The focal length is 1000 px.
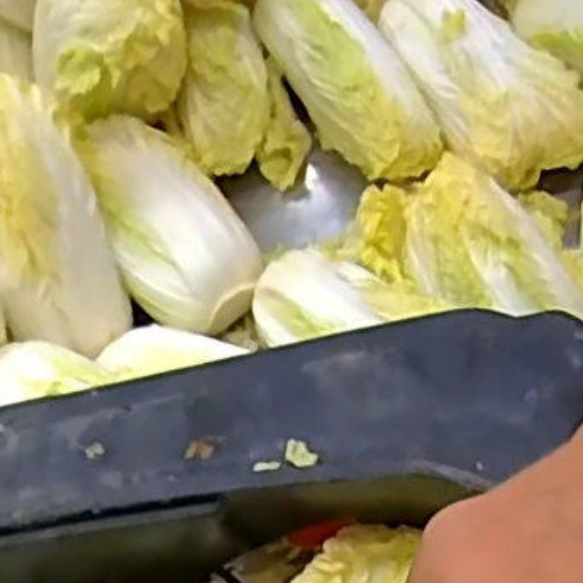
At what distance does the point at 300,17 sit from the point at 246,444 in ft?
0.884

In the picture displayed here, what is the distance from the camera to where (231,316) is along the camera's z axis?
545 millimetres

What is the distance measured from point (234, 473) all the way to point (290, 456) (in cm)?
2.2

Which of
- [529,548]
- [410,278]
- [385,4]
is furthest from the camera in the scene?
[385,4]

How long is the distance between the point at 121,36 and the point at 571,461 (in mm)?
336

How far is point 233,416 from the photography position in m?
0.398

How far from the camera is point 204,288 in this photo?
21.02 inches

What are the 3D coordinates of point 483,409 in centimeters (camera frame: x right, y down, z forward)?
(7.5, 4.6, 38.2)

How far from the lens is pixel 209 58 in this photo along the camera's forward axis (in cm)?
56.5

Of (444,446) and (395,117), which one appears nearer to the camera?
(444,446)

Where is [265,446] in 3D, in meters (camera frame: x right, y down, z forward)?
(-0.010, 0.060, 0.390)

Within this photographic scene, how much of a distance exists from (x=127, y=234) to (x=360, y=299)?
130mm

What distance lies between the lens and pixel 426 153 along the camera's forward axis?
1.836 feet

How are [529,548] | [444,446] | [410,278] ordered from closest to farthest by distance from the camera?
[529,548]
[444,446]
[410,278]

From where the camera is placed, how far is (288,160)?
0.600 metres

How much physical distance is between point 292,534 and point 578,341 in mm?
148

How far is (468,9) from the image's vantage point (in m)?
0.548

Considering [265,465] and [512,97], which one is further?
[512,97]

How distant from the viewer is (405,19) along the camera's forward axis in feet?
1.878

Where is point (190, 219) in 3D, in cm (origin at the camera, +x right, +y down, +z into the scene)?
(-5.2, -3.7, 54.0)

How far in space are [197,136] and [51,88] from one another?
3.17 inches

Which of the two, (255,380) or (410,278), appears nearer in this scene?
(255,380)

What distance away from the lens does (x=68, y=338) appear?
1.745 ft
